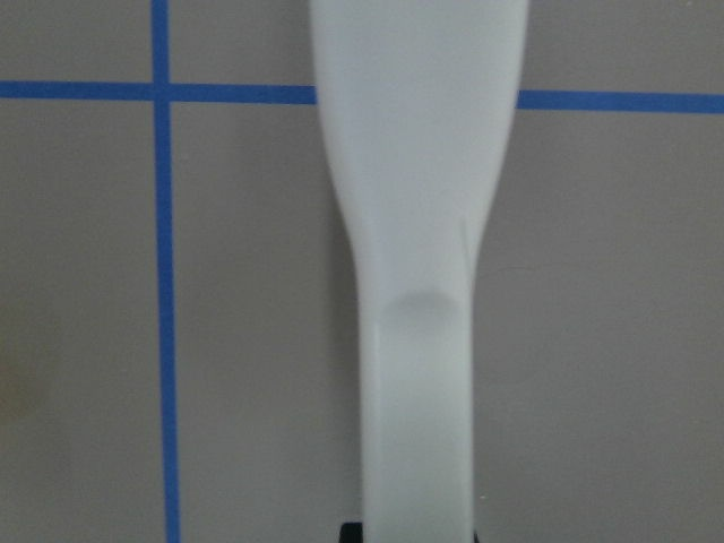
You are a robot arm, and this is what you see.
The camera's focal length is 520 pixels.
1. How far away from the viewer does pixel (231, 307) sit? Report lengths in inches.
12.4
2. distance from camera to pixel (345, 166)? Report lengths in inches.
5.0
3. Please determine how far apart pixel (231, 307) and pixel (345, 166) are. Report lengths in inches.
8.2
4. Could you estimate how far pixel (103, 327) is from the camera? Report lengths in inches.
12.8
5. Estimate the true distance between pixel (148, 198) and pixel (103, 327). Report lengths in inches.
3.4
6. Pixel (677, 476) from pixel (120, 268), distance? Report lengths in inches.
14.0
